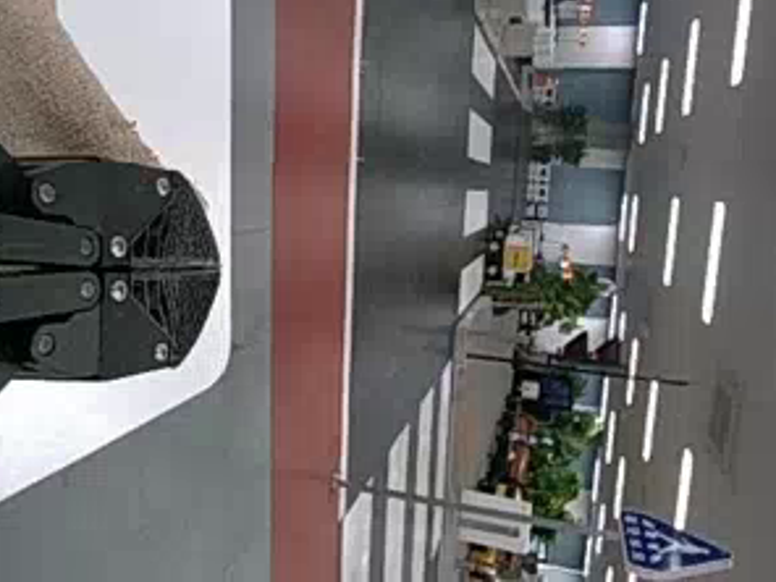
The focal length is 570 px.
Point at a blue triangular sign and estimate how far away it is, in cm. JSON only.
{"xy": [669, 554], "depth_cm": 262.1}
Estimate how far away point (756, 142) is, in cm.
495.9
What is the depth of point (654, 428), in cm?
818.0
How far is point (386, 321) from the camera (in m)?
3.985
